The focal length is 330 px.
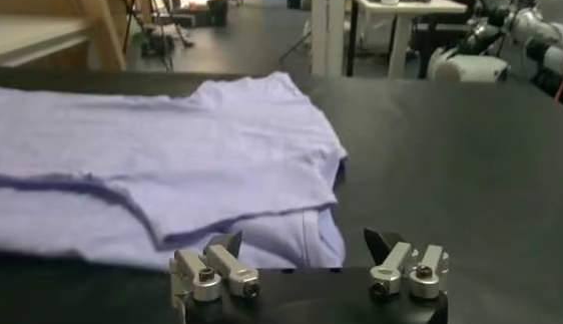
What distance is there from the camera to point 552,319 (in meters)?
0.202

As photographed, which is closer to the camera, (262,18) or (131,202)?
(131,202)

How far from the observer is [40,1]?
136.3cm

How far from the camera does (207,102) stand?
0.485 m

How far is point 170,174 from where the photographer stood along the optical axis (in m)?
0.329

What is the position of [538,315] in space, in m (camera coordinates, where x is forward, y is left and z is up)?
(0.204, -0.163, -0.097)

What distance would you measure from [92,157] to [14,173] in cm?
6.8

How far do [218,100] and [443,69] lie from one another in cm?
234.5

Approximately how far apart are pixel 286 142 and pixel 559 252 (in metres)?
0.263

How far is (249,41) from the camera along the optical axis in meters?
3.946

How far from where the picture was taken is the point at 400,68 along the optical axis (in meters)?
1.397

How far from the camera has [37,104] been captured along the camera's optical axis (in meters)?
0.494

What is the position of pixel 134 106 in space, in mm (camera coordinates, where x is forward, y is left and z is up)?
(471, 208, 78)

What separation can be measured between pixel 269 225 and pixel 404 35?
1.312 metres

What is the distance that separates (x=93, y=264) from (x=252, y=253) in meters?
0.118

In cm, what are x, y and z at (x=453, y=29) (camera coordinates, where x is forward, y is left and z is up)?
(265.0, -141.0, 108.4)

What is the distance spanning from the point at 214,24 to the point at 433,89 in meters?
4.745

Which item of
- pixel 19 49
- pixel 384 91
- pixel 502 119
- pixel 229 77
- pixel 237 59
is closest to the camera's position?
pixel 502 119

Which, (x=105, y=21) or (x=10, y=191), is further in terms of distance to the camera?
(x=105, y=21)

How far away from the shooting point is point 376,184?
0.324 metres

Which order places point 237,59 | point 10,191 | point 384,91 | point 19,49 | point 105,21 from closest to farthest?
point 10,191 < point 384,91 < point 19,49 < point 105,21 < point 237,59

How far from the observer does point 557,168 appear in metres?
0.339

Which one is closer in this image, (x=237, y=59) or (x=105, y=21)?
(x=105, y=21)
